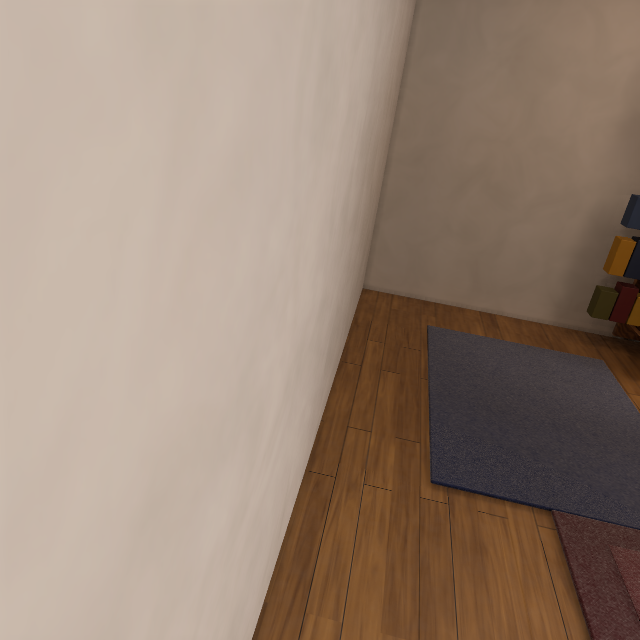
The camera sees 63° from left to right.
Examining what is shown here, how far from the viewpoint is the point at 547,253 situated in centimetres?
428.2

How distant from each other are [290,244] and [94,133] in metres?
0.663

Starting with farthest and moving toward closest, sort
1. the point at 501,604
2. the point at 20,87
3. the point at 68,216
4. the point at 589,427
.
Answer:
the point at 589,427, the point at 501,604, the point at 68,216, the point at 20,87

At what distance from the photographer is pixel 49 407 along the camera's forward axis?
1.041 feet

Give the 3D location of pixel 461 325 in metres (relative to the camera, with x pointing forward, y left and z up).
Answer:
(4.228, -1.159, -0.045)

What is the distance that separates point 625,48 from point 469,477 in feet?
10.673

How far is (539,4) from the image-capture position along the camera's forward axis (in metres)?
3.635

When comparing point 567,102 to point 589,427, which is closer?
point 589,427

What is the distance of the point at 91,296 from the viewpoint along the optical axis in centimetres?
33.8

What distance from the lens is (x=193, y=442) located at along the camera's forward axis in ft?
2.034

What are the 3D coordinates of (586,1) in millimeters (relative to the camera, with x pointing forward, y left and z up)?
(3581, -1848, 2209)

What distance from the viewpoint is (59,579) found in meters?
0.371

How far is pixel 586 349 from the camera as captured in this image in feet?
13.576

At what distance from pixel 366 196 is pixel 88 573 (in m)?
2.527

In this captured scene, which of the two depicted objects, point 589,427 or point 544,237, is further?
point 544,237

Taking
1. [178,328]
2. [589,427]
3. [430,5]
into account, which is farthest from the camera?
[430,5]

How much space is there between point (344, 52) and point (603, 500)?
7.711 ft

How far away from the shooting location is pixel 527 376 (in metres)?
3.513

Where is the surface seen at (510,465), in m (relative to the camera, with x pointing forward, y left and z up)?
(2.600, -0.959, -0.733)

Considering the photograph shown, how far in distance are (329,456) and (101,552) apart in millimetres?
2139

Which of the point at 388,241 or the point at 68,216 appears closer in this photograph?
the point at 68,216

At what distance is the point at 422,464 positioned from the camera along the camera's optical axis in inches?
100.35

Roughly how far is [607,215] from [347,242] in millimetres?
2933
